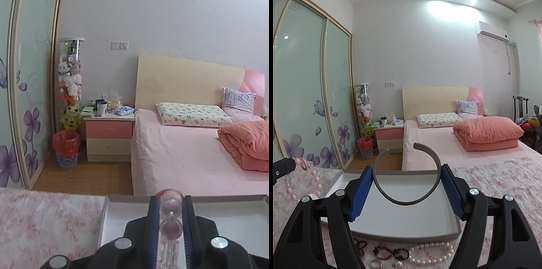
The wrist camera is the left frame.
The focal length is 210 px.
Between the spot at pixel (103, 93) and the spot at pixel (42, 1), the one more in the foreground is the spot at pixel (42, 1).
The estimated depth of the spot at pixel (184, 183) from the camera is 1.01 m.
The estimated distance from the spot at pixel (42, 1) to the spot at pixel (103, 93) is 1.14 m.
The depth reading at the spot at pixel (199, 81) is 2.09 m.
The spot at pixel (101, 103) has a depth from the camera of 2.00 m.
